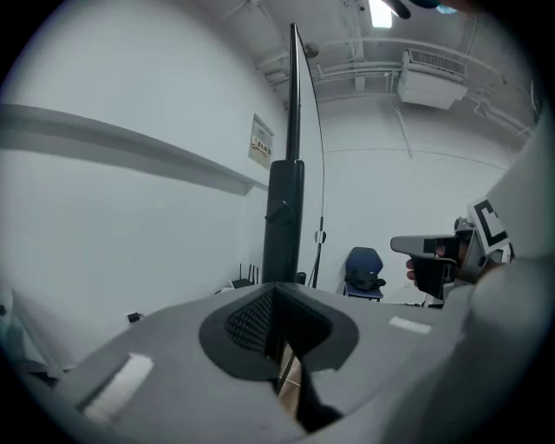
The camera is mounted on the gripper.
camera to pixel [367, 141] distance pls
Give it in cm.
Depth: 147.5 centimeters.
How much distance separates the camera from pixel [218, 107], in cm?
Roughly 78.7 centimeters.
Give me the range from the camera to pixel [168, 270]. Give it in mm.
It's roughly 688 millimeters from the lens.
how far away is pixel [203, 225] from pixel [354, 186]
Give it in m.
~1.806 meters
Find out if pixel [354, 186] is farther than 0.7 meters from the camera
yep
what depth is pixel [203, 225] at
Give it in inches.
Maybe 37.1 inches.
